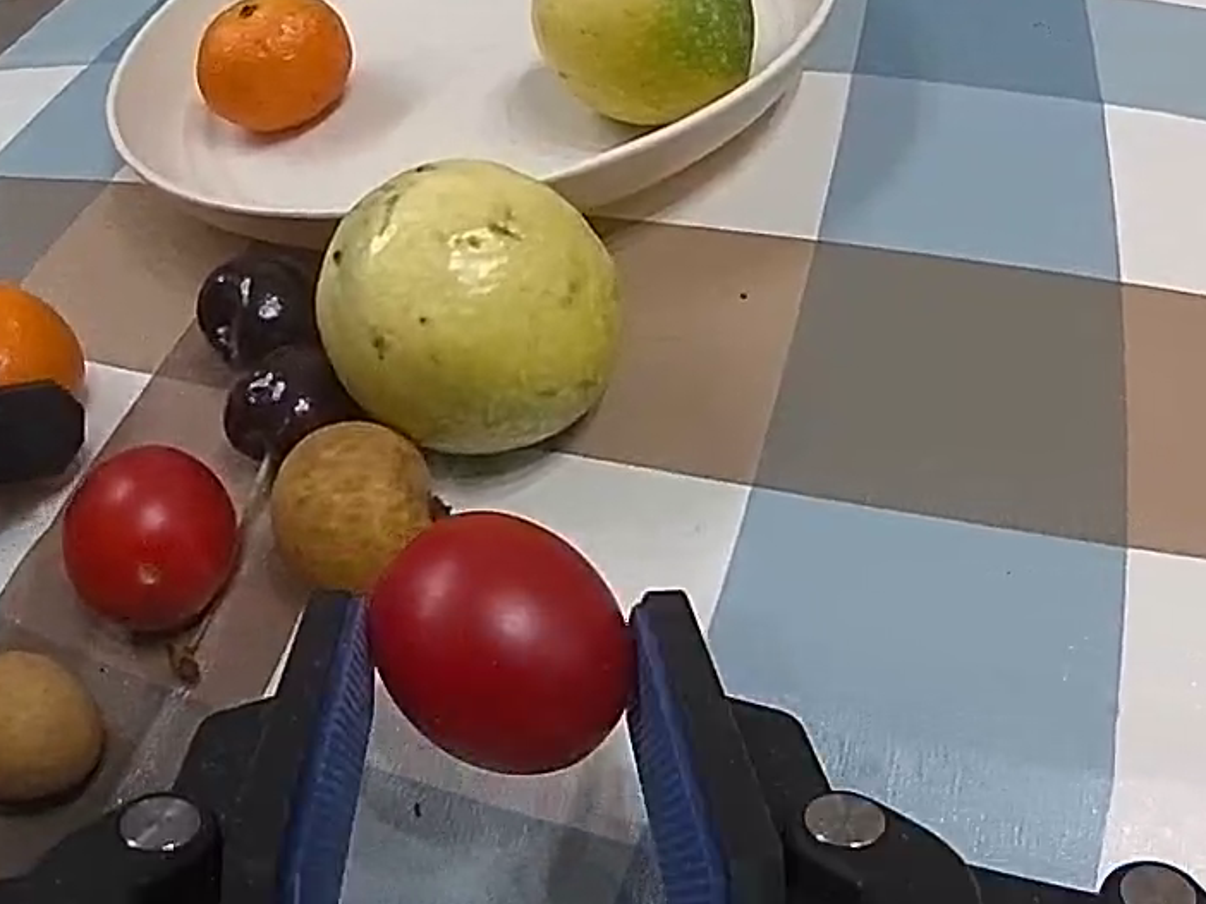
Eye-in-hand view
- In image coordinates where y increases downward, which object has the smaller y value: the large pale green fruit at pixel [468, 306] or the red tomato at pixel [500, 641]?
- the large pale green fruit
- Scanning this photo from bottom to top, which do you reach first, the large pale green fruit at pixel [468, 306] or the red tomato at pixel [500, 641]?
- the red tomato
